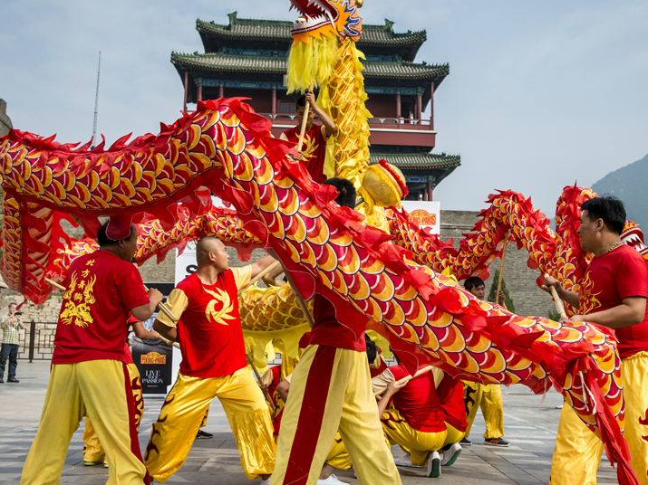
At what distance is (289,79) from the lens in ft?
13.0

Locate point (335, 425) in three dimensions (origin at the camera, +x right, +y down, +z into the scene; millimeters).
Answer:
(53, 825, 2873)

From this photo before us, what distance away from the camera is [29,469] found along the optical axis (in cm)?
326

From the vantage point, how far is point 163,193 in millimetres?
3079

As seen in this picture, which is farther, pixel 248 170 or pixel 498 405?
pixel 498 405

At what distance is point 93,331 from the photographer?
334 centimetres

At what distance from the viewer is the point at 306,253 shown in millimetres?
2718

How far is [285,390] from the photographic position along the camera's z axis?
4.21 metres

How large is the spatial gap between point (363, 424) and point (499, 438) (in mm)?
3629

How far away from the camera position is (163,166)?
3.01 meters

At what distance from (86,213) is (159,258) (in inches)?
65.8

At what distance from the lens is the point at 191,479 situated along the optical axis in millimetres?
4273

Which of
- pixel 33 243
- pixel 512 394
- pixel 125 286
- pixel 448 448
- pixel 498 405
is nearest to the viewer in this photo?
pixel 125 286

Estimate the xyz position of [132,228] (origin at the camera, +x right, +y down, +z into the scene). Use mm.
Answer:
(-1051, -77, 3534)

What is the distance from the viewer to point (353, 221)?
9.22 feet

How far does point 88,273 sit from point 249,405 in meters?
1.24

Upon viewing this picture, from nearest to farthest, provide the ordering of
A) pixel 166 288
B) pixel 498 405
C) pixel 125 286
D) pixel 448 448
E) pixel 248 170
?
1. pixel 248 170
2. pixel 125 286
3. pixel 448 448
4. pixel 498 405
5. pixel 166 288

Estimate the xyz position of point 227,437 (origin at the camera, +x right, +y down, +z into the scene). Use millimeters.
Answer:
(-971, 1958, 6427)

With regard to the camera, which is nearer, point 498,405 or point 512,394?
point 498,405

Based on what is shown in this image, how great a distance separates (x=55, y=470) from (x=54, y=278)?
1.56m

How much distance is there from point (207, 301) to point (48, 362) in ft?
58.1

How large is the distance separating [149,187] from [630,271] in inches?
92.1

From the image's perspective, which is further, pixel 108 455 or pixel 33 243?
pixel 33 243
